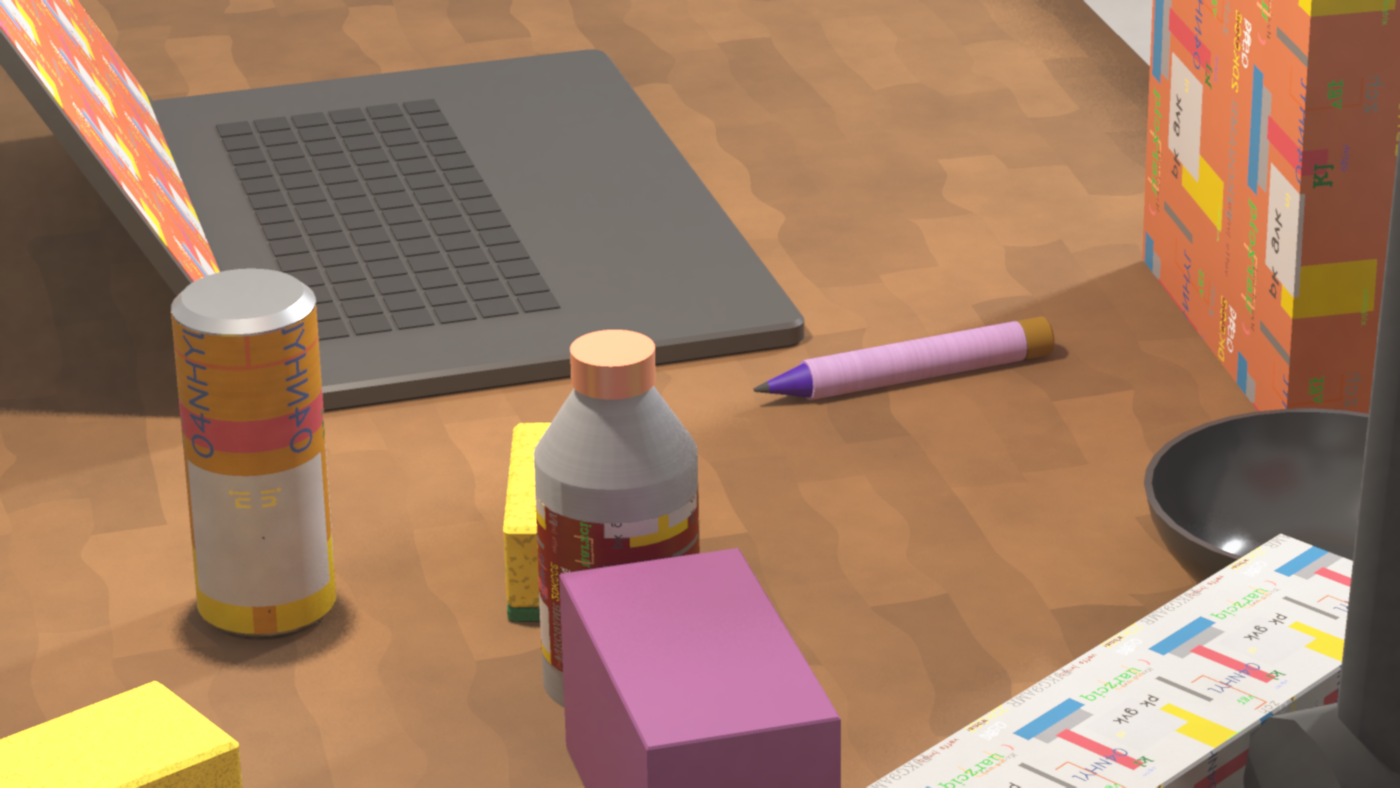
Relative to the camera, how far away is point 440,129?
5.947ft

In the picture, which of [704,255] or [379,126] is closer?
[704,255]

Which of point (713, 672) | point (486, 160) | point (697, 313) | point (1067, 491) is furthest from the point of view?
point (486, 160)

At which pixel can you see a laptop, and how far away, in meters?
(416, 208), 1.727 meters

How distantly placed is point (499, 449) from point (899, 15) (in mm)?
546

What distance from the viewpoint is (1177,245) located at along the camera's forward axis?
163.3cm

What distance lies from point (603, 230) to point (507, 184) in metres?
0.07

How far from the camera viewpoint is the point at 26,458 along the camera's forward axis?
152.7 centimetres

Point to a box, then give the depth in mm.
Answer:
(689, 681), 1215 mm

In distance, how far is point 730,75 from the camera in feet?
6.26

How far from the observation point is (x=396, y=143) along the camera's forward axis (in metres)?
1.80

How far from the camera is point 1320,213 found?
147.2 cm

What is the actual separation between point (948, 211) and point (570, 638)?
1.713 feet

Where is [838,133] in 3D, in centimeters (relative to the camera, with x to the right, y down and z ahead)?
(6.9, -13.0, 183.4)

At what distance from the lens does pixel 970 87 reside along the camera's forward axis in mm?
1887

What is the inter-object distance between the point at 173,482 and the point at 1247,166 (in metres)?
0.46

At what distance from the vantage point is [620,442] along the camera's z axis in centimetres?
129.1

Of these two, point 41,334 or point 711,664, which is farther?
point 41,334

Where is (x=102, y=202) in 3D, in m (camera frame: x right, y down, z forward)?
(-0.289, -0.093, 1.770)
